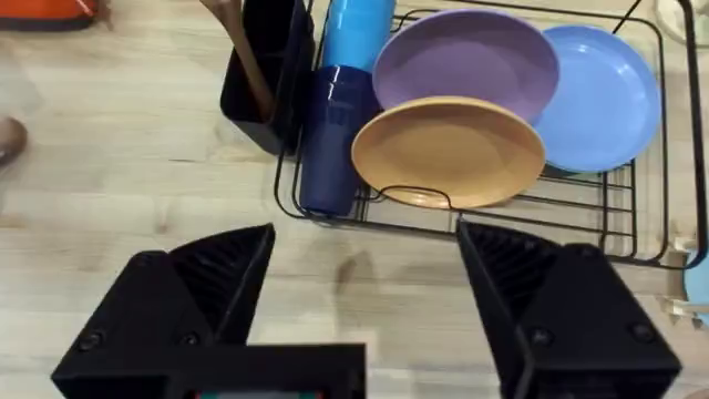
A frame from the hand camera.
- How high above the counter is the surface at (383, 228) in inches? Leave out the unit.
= 0.0
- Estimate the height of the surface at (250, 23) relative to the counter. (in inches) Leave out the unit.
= 4.1
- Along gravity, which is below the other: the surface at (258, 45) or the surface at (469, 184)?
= surface at (469, 184)
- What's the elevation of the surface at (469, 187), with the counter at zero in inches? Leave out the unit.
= 1.8
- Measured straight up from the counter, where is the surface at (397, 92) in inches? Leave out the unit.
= 2.8
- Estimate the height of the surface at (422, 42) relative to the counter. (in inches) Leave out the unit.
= 5.1
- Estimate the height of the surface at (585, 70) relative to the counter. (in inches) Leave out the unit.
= 1.1
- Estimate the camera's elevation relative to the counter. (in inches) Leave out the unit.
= 18.2
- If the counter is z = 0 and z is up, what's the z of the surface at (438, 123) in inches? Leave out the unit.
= 5.0
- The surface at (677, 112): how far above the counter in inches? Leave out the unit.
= 0.0
